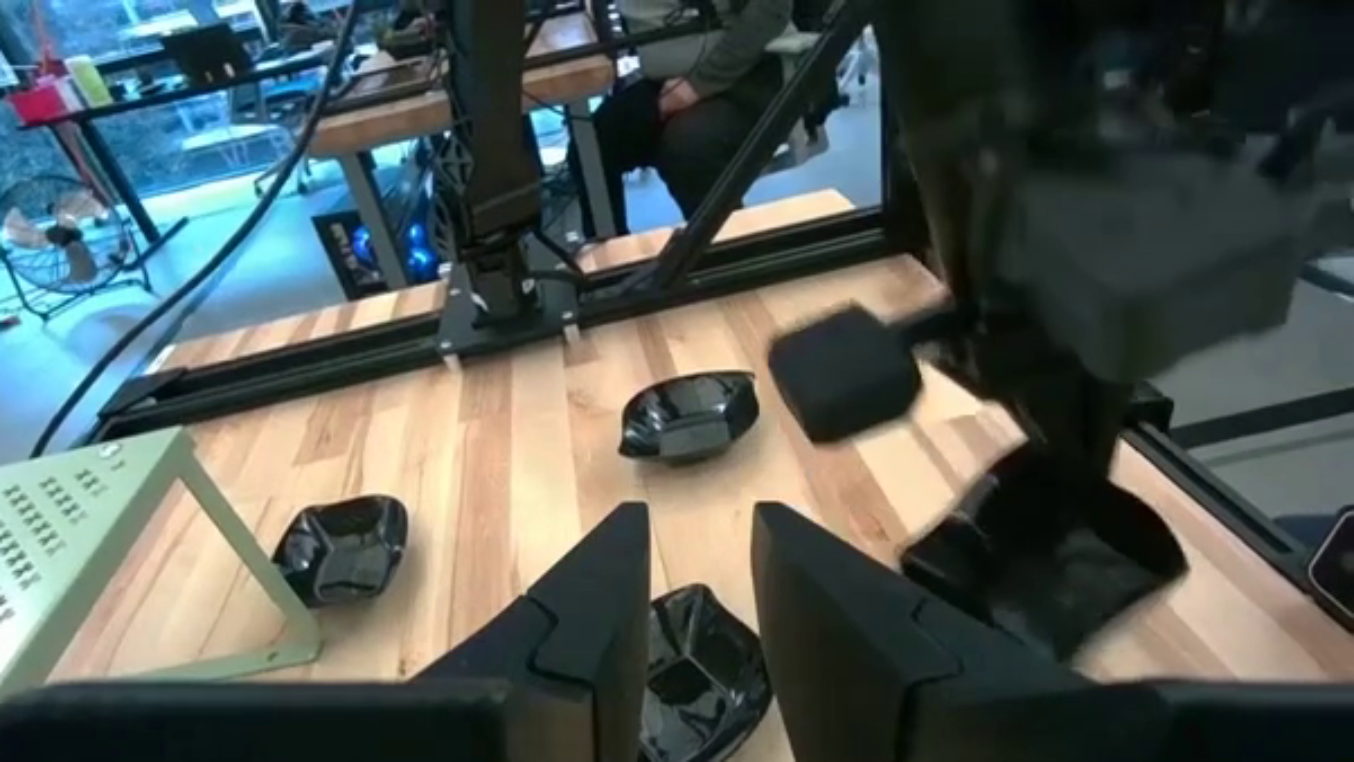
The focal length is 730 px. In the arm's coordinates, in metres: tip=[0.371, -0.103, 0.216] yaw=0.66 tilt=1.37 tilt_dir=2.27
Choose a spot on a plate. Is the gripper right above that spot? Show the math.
Plate: pixel (690, 675)
Going straight down, the gripper lands: below the image
Offset right in the image ≈ -0.033 m
Offset up in the image ≈ 0.133 m
Image right, in the arm's axes = (cos(yaw), sin(yaw)) = (cos(0.66), sin(0.66)) = (0.790, 0.613)
Image up, in the arm's axes = (-sin(yaw), cos(yaw)) = (-0.613, 0.790)
Move = offset right · image right + offset up · image up = -0.033 · (0.790, 0.613) + 0.133 · (-0.613, 0.790) = (-0.108, 0.085) m
Goal = tip + move = (0.371, -0.103) + (-0.108, 0.085) = (0.263, -0.018) m
Length of the move = √((-0.108)² + 0.085²) = 0.137 m
Lined up (within 0.02 m)? 0.137 ≥ 0.02, so no
